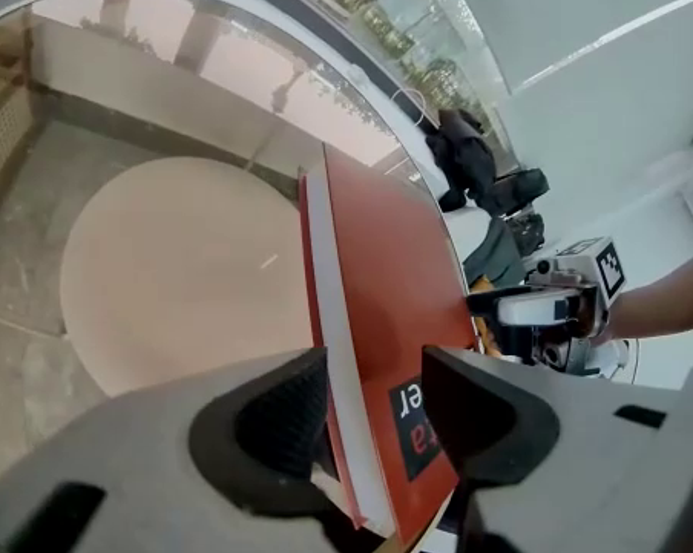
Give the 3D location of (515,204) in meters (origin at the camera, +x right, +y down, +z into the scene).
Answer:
(0.828, -0.329, 0.913)

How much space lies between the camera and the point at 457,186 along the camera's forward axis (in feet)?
2.505

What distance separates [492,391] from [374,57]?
32.45 inches

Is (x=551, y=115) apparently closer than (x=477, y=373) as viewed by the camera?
No

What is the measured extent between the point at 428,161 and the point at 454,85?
32.7 cm

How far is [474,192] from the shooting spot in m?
0.783

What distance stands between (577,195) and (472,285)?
1.379 metres

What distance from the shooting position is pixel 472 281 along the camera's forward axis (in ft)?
3.054

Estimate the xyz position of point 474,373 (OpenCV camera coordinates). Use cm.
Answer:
(4.1, 3.4, 6.9)

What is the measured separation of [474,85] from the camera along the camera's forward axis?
0.561 meters

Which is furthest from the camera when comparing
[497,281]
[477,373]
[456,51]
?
[497,281]

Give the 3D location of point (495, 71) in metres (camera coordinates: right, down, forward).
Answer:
(0.461, -0.633, 0.453)

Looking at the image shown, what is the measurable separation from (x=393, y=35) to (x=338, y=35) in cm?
18.1

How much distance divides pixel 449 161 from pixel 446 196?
132 millimetres

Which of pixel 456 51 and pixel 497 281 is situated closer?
pixel 456 51

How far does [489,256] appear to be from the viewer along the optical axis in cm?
85.3

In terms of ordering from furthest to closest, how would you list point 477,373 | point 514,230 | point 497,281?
point 514,230
point 497,281
point 477,373

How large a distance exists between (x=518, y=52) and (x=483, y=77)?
14.9 centimetres

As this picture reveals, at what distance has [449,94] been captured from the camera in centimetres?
64.2

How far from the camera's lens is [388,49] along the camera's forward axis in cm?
49.8

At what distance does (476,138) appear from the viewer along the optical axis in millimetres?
643

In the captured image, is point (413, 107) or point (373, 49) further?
point (413, 107)

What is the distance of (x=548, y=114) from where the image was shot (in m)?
0.574
